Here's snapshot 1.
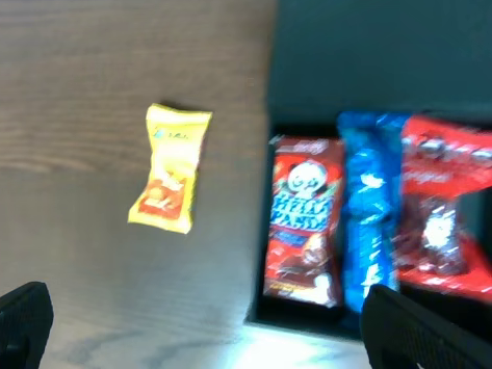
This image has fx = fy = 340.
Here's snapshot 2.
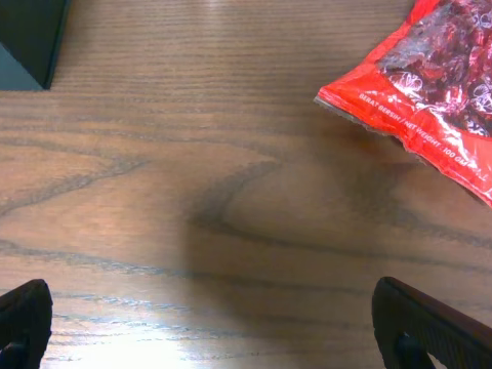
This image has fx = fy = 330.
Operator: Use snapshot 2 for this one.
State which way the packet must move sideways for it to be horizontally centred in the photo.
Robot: left
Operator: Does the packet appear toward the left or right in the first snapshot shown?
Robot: left
